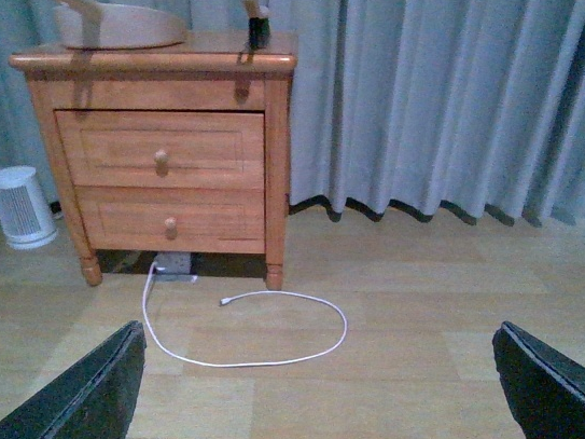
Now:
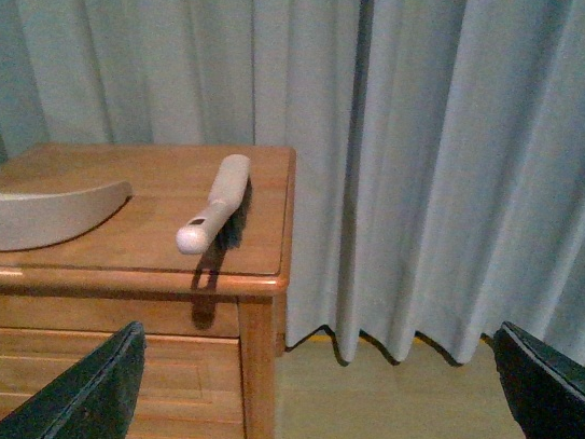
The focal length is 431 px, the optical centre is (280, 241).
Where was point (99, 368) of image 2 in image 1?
on the gripper
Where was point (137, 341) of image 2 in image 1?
on the gripper
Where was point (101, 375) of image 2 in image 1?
on the gripper
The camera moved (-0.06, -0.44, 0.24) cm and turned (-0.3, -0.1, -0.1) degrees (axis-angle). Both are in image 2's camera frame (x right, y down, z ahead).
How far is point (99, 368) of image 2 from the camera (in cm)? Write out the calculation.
Match in image 1: it moves with the camera, so can't triangulate
Estimated depth ≈ 8.1 cm
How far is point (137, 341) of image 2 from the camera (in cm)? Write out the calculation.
Match in image 1: it moves with the camera, so can't triangulate
Estimated depth ≈ 9.6 cm
